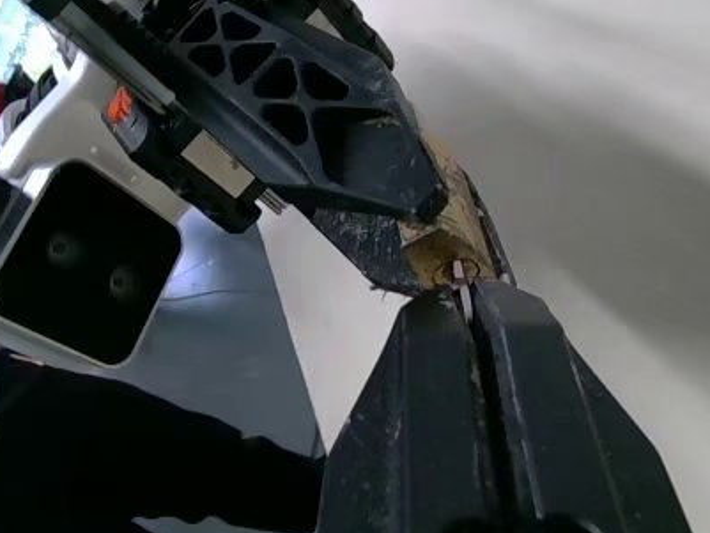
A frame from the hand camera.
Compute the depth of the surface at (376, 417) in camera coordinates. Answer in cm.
6.8 centimetres or so.
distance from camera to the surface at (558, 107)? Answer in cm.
That's 22.9 centimetres.
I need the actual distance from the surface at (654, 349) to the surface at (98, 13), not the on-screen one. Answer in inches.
5.8 inches or so.
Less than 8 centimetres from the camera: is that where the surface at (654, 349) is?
No
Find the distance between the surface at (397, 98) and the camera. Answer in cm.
About 10.4 centimetres from the camera.
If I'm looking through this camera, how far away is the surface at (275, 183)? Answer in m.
Looks like 0.110 metres.
